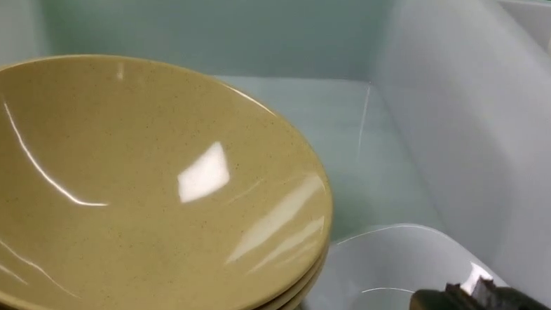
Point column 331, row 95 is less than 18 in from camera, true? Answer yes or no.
no
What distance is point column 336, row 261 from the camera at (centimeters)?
I'd say 40.3 cm.
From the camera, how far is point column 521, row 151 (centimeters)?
Roughly 41.8 cm from the viewpoint.
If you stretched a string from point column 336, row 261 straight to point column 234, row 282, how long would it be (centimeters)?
About 8.8 cm.
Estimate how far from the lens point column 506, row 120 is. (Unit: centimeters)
43.8 cm from the camera.
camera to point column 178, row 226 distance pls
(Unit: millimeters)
Approximately 397 mm.
